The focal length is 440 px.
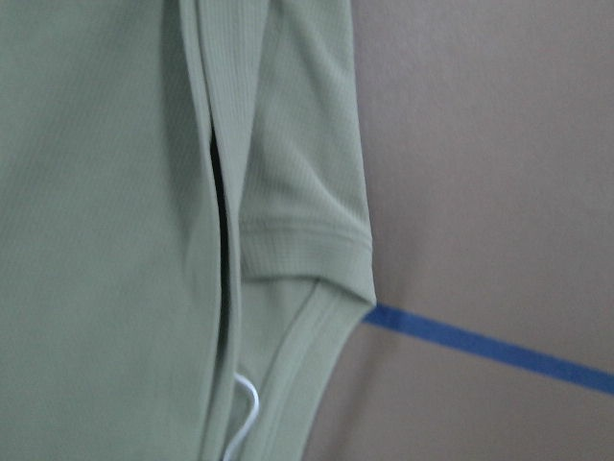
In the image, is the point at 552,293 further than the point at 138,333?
Yes

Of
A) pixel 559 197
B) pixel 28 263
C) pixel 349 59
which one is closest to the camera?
pixel 28 263

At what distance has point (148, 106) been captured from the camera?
0.173m

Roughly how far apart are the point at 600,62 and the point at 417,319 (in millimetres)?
152

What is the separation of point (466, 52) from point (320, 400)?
0.168 meters

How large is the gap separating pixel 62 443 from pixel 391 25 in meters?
0.217

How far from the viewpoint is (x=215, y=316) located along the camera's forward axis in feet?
0.585

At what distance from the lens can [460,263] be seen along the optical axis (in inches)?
7.91

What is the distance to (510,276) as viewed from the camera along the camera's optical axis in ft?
0.677

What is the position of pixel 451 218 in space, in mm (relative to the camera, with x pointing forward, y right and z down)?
(199, 64, -5)

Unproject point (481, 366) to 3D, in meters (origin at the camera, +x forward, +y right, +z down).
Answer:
(0.205, 0.080, 0.063)

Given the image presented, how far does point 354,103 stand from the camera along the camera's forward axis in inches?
7.41

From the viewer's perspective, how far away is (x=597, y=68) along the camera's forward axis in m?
0.213

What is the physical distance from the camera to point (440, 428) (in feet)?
0.665

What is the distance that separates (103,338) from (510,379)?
0.181 metres

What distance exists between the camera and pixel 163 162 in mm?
174

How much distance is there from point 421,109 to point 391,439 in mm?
148

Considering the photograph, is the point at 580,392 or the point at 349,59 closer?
the point at 349,59

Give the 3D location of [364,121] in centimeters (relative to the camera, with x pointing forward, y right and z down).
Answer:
(19.1, 2.4, -4.6)

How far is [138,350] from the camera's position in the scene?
0.575 ft

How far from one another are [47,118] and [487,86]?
18.5cm

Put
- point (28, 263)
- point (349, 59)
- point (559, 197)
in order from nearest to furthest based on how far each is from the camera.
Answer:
point (28, 263) → point (349, 59) → point (559, 197)

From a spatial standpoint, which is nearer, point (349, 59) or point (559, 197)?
point (349, 59)
